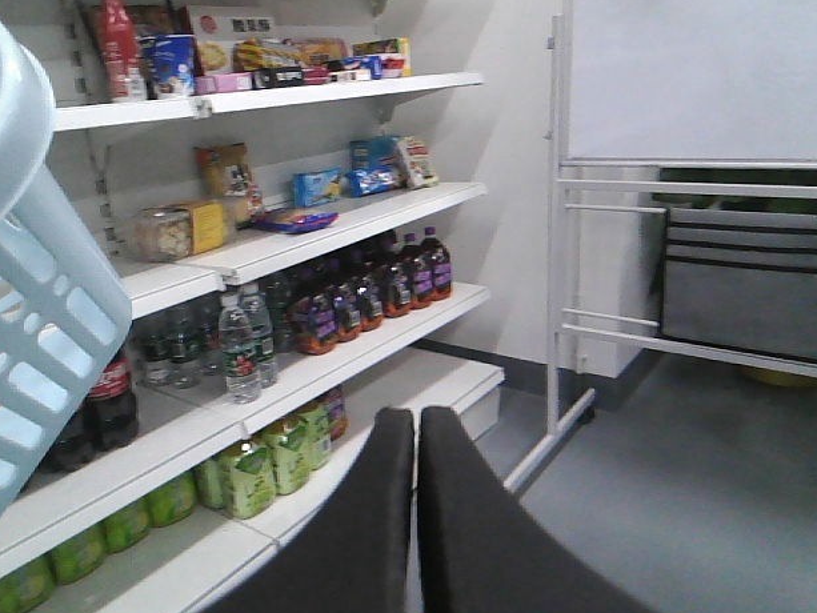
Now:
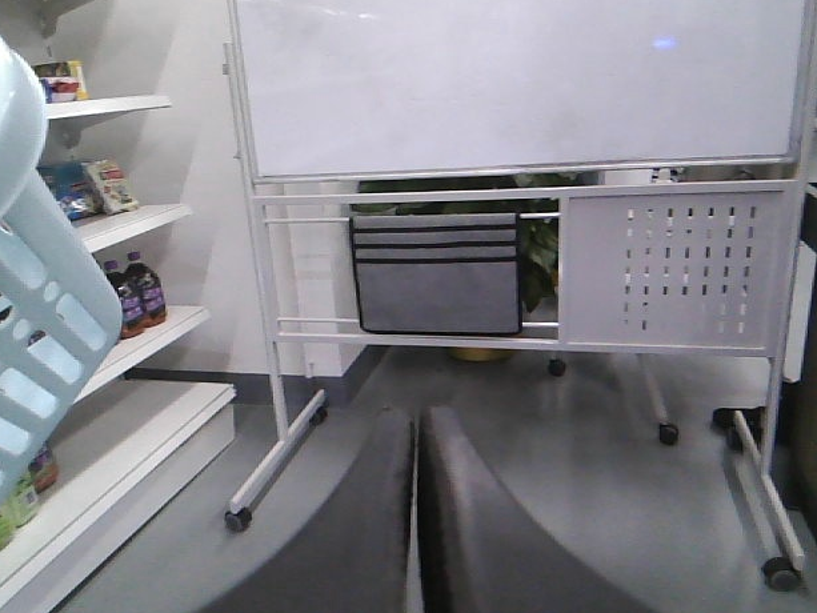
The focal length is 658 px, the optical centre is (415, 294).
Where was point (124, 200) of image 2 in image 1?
[426, 176]
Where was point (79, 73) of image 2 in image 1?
[406, 50]
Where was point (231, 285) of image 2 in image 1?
[511, 267]
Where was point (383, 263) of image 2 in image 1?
[699, 263]
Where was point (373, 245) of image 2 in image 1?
[690, 242]
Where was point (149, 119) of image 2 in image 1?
[455, 97]
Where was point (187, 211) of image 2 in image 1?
[482, 190]
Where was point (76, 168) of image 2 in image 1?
[388, 143]
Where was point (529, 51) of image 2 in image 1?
out of view
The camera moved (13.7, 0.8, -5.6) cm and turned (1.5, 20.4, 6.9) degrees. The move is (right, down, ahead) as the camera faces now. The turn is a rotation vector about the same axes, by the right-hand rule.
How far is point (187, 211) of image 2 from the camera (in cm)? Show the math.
In image 1: (482, 190)
Lens distortion: small
With the camera's turn undone = (482, 190) rotated by (-1.5, -20.4, -6.9) degrees = (232, 212)
Disparity in x = 232 − 187 = 45 px
Pixels from centre = 232 − 415 = -183 px
Depth = (focal length × move right − pixels from centre × move ahead) ÷ disparity = (658 × 13.7 − (-183) × (-5.6)) ÷ 45 = (9014.6 − 1024.8) ÷ 45 = 7989.8 ÷ 45 = 177.6 cm
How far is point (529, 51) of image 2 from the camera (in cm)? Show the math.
In image 1: out of view, so can't triangulate
Estimated depth ≈ 131.7 cm
